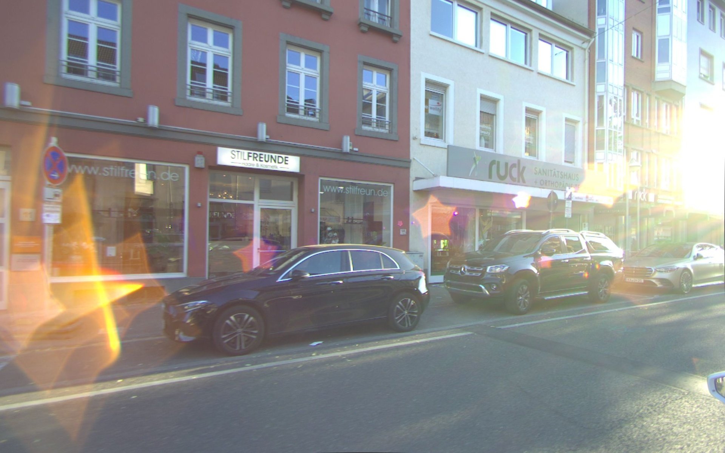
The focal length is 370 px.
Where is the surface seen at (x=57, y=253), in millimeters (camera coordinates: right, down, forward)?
(-7728, 578, 9341)

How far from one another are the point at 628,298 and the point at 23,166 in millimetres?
13634

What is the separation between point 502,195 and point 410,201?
3683 mm

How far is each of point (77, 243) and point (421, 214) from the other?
8853 mm

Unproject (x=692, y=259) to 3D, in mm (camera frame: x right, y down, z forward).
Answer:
(10064, 902, 11443)

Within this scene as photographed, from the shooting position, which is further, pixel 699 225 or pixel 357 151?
pixel 699 225

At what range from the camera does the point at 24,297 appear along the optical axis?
7.13 m

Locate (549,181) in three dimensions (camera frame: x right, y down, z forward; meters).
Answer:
(6.51, -1.62, 13.15)

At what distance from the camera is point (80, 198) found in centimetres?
1129

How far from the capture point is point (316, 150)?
10032 millimetres

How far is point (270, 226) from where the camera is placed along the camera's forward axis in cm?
2309

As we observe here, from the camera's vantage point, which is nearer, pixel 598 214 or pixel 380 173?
pixel 380 173

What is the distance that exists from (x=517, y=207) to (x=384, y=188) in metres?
5.84

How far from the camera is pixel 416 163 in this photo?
1176cm

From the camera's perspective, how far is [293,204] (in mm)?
10338

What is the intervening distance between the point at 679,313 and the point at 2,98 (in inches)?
531

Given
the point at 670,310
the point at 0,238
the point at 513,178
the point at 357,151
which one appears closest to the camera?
the point at 0,238

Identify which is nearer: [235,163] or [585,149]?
[235,163]

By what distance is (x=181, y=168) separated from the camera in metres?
8.51

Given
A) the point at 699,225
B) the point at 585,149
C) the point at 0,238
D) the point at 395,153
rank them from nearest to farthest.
the point at 0,238 < the point at 395,153 < the point at 585,149 < the point at 699,225

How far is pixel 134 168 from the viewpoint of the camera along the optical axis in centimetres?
984

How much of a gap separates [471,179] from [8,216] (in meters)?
10.9

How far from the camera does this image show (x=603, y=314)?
736cm
